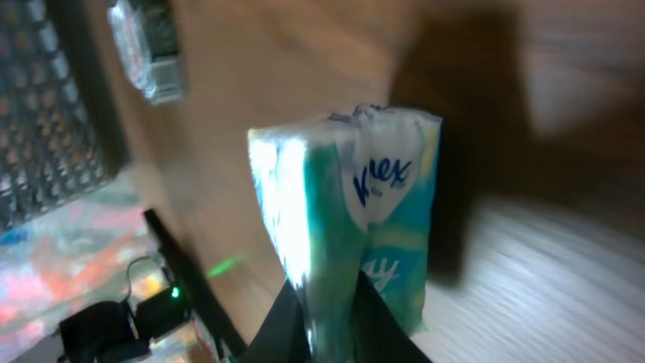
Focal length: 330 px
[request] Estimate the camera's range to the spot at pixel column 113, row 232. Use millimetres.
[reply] 1006 mm.
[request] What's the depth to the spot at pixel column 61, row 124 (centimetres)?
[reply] 46.9 cm.
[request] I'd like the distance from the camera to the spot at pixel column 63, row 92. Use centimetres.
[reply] 44.7 cm.
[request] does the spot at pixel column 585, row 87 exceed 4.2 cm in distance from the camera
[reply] Yep.
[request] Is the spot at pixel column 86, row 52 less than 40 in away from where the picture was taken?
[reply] Yep.
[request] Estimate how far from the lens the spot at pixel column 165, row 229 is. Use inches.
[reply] 22.2 in.
